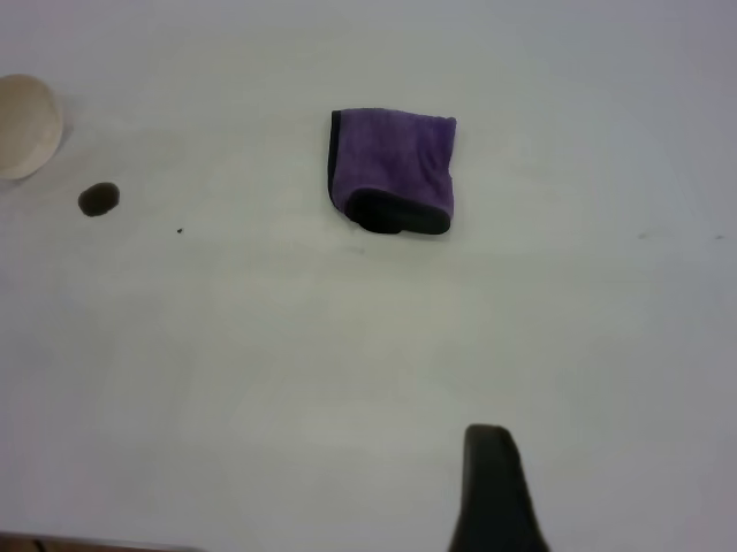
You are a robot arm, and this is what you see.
(1) Can the camera see the stain right now?
Solution: Yes
(2) At which pixel can you see the rag, and how far away, in centimetres?
Solution: column 394, row 169, 58.6cm
